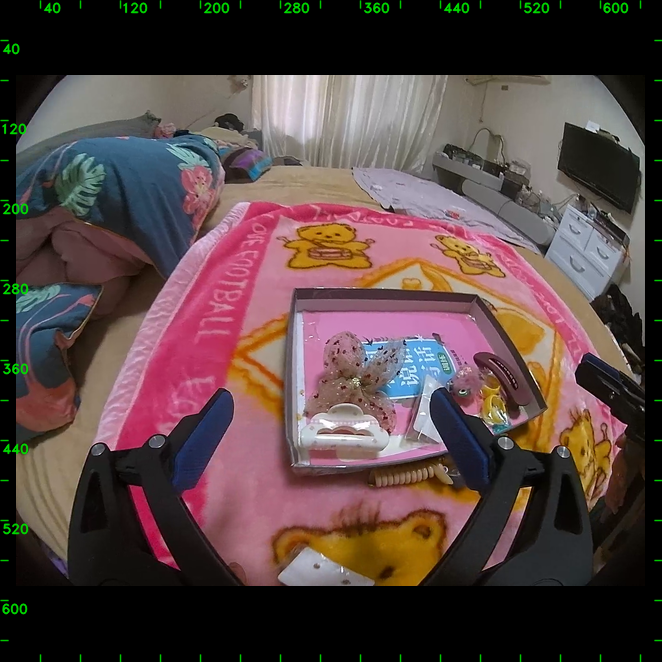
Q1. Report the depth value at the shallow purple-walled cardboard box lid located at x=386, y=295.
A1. Somewhere near 34.2 cm.

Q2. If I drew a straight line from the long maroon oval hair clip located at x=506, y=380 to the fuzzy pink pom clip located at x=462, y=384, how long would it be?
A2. It comes to 7.4 cm.

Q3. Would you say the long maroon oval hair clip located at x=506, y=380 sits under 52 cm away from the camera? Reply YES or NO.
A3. YES

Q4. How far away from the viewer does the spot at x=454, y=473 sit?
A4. It's roughly 16.7 cm from the lens.

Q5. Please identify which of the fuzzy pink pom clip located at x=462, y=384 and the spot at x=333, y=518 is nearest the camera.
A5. The spot at x=333, y=518, by the look of it.

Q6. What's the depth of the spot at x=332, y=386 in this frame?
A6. Estimated at 22.8 cm.

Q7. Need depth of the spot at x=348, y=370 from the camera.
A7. It's about 23.9 cm away.

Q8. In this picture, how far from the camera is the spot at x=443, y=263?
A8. Depth: 49.7 cm.

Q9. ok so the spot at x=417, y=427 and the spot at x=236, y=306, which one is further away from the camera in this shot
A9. It's the spot at x=236, y=306.

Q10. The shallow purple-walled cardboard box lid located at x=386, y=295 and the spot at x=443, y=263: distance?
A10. It's about 25.7 cm.

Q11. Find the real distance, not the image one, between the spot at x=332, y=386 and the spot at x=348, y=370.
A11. I get 2.4 cm.

